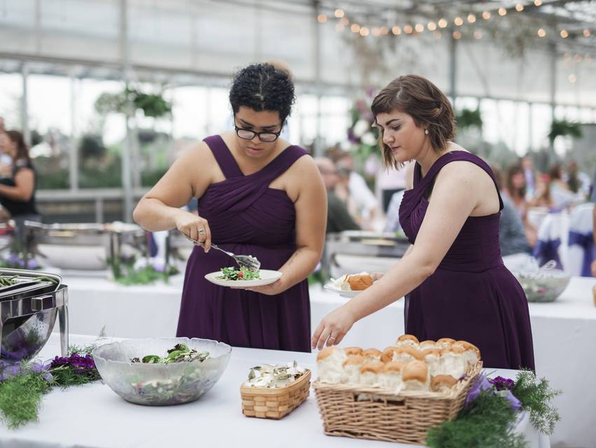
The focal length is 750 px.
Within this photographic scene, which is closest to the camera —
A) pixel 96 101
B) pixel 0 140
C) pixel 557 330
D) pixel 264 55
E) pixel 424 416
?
pixel 424 416

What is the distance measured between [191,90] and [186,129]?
1.68ft

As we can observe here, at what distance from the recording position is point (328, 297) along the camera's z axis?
3231 millimetres

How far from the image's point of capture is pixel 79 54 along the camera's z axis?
340 inches

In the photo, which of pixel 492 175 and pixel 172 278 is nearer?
pixel 492 175

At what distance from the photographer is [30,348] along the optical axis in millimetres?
1776

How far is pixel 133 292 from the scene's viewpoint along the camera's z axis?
341 cm

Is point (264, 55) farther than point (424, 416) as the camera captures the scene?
Yes

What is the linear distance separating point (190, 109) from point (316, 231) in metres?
7.83

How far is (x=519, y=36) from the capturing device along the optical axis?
1254 centimetres

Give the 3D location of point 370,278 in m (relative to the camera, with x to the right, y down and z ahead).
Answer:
(0.21, 0.15, 2.14)

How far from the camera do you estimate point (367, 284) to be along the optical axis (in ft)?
6.93

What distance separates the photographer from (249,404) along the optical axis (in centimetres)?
148

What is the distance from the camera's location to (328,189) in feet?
15.8

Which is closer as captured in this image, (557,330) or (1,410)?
(1,410)

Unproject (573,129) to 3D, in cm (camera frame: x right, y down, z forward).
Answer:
(414, -142, 1127)

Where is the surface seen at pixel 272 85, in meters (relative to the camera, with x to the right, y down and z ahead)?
(-0.07, -0.38, 2.07)

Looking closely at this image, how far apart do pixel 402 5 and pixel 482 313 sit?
32.0ft

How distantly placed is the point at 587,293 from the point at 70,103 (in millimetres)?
6964

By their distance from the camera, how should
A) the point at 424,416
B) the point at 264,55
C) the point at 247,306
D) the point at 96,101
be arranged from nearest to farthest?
the point at 424,416 < the point at 247,306 < the point at 96,101 < the point at 264,55

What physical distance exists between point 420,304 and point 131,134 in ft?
25.6

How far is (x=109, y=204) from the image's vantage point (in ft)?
30.7

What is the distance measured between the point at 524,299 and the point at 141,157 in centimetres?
794
